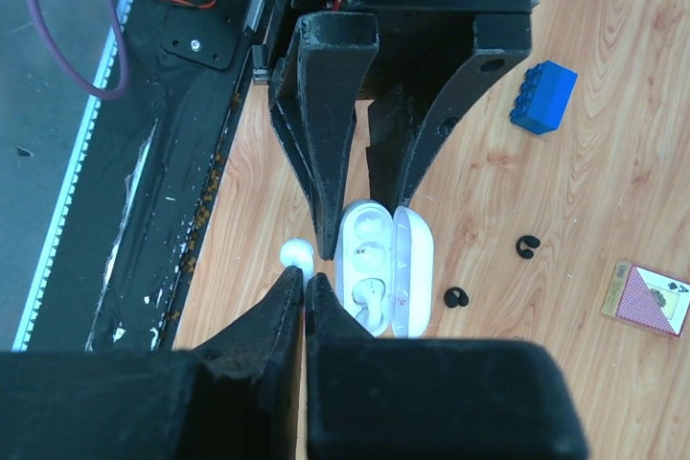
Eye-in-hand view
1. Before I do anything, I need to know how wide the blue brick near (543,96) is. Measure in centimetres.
Approximately 5.0 cm.
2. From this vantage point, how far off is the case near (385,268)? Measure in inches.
7.4 in from the camera.
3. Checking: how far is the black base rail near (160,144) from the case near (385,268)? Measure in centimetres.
About 31.0 cm, straight-line.
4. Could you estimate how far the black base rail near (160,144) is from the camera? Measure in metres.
Depth: 0.409 m.
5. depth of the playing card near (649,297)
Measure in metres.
0.469 m.
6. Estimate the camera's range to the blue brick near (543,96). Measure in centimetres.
That's 42.8 cm.
